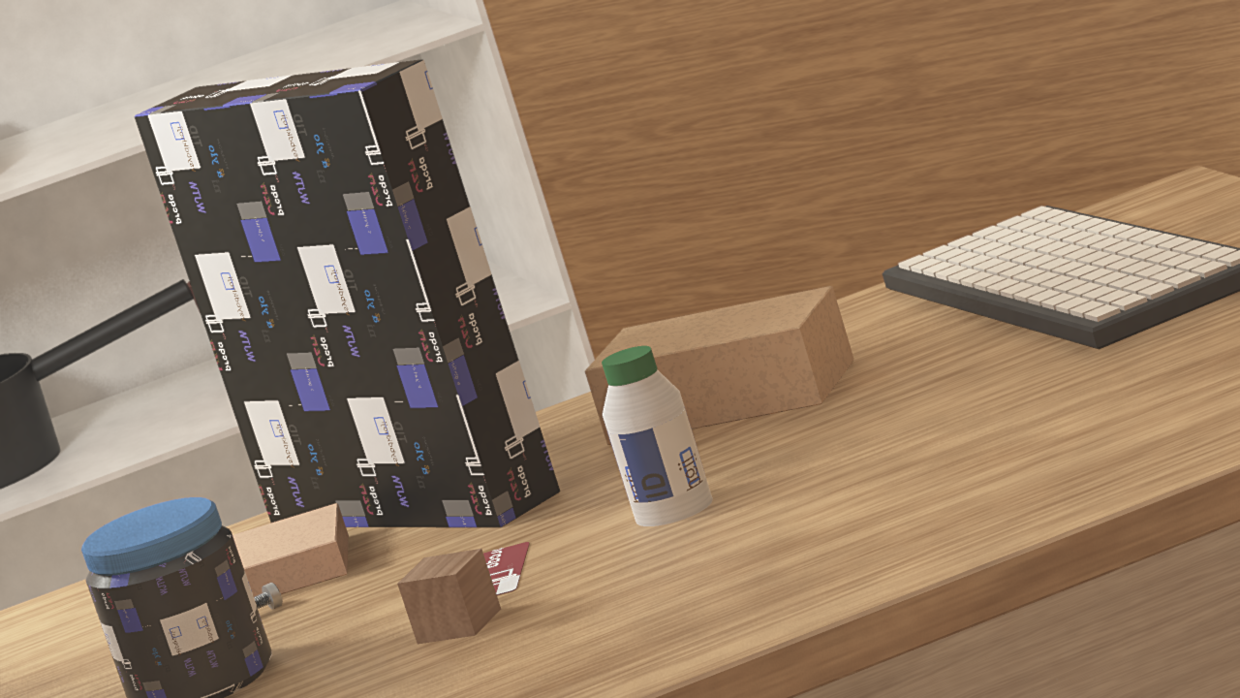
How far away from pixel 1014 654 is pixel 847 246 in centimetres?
129.4

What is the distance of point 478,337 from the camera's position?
239.7cm

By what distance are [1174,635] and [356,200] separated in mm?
1963

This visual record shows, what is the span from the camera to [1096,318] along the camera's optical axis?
7.870ft

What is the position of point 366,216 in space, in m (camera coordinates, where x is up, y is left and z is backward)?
(0.079, 0.151, -2.377)

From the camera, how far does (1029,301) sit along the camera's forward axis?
2.481m

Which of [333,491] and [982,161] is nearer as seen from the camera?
[333,491]

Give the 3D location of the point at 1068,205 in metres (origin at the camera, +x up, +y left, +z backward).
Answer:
(0.190, -0.591, -5.276)

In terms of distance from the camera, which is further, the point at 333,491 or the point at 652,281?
the point at 652,281

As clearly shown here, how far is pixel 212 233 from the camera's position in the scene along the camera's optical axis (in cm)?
248.2

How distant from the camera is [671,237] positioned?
5562 mm

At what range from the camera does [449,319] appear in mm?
2381

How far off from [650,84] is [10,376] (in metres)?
1.734

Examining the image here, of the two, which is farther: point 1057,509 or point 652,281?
point 652,281

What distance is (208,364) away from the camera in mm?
4047

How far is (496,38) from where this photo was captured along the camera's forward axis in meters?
5.572

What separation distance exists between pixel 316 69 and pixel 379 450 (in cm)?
140.4
